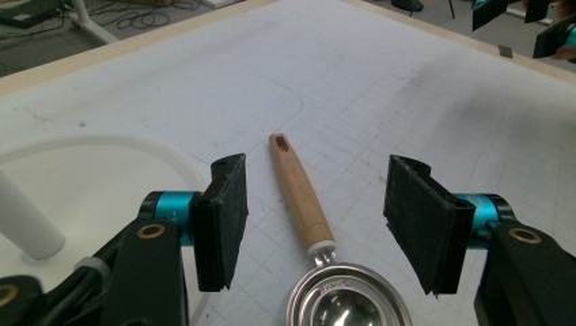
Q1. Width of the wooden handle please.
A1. I'd put it at 0.021 meters.

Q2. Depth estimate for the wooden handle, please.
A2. Maybe 0.206 meters.

